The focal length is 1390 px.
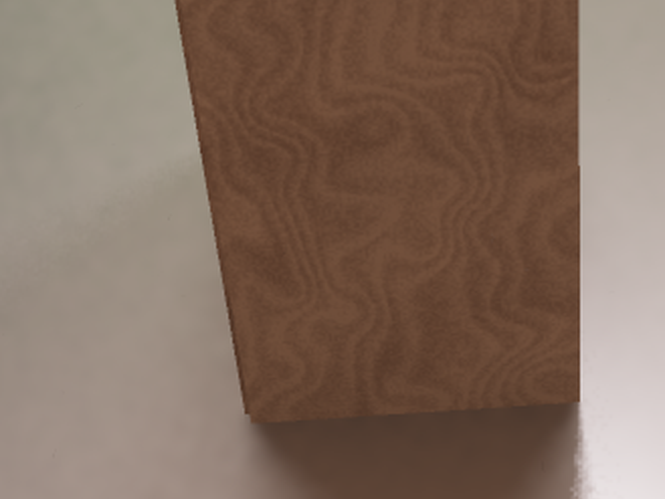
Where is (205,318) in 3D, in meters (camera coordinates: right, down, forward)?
(-0.068, 0.036, 0.735)

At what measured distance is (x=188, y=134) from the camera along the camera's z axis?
3.062 feet

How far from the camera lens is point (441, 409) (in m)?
0.645

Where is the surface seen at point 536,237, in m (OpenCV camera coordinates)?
(0.086, -0.005, 0.598)

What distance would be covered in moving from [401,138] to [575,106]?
6.9 cm

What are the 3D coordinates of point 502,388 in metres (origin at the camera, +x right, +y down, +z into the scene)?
(0.077, 0.064, 0.639)

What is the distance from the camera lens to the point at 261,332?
62.5cm

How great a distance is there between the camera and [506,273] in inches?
23.91

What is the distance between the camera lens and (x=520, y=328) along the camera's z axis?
622 mm

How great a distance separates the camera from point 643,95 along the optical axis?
35.67 inches

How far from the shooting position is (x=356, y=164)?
0.581m

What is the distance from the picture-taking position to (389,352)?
629 millimetres

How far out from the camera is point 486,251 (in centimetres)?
60.2
